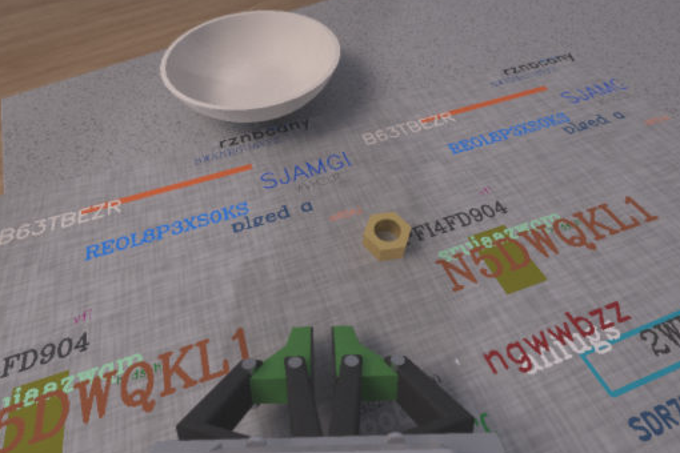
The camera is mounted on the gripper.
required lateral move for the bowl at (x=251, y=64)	left
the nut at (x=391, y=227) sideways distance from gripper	right: 34 mm
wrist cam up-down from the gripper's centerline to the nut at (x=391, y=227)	up: 21 mm
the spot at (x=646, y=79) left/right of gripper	right
